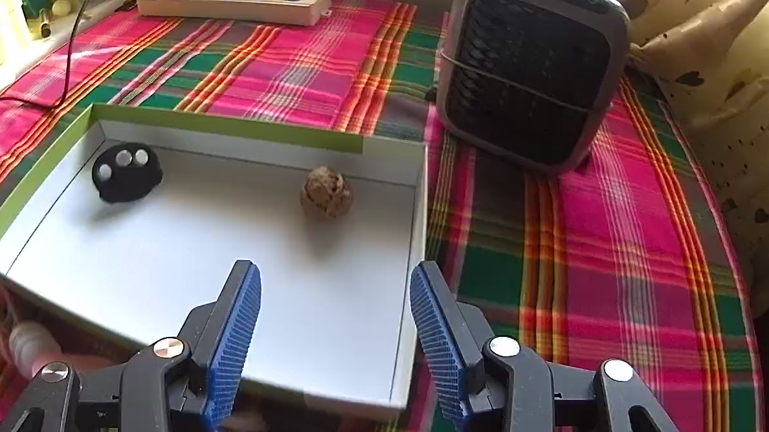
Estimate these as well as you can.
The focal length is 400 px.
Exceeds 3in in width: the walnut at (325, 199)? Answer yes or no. no
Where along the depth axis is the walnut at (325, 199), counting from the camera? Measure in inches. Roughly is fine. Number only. 8
